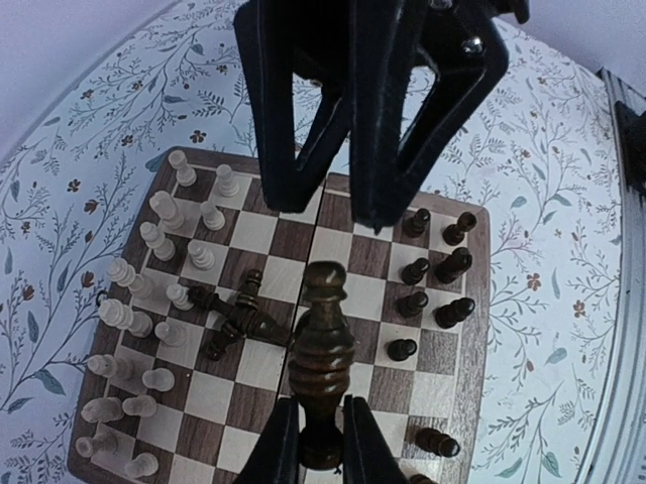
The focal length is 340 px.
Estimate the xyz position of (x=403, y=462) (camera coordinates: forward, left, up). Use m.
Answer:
(0.191, -0.055, -0.150)

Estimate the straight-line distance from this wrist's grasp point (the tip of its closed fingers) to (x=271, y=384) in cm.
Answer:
12.7

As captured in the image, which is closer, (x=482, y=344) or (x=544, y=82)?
(x=482, y=344)

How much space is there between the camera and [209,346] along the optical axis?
21.6cm

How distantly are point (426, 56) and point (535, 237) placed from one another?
0.265m

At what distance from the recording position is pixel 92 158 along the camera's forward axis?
0.992ft

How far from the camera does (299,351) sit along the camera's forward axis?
0.271 feet

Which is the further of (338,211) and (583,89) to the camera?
(583,89)

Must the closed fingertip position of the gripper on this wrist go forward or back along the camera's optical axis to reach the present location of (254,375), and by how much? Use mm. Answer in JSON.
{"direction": "forward", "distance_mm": 116}

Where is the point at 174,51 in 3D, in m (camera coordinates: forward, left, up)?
(0.374, 0.189, 0.240)

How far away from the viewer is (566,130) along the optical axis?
1.194 ft

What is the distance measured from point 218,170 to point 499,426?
0.973 ft

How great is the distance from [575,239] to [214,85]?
1.409ft

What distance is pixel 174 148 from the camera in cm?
28.3

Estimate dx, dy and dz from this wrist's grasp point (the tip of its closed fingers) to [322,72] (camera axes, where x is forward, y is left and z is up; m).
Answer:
(0.036, -0.001, 0.119)

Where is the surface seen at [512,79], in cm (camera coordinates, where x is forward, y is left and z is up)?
(39.4, -26.7, 22.0)

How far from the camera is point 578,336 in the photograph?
0.255 metres

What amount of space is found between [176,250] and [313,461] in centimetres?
20.1

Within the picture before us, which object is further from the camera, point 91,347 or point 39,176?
point 39,176

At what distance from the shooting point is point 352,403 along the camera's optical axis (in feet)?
0.271

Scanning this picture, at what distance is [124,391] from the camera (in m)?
0.198

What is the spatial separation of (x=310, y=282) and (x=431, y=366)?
0.575 feet

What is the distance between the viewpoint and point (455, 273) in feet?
0.743

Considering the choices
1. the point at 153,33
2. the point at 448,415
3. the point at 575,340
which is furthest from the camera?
the point at 153,33

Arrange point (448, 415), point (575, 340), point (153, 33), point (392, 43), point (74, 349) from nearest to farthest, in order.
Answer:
point (392, 43), point (448, 415), point (74, 349), point (575, 340), point (153, 33)

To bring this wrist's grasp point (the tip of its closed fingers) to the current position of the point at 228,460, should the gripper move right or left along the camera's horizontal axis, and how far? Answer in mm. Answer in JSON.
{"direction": "left", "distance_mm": 60}

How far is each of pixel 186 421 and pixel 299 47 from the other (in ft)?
0.733
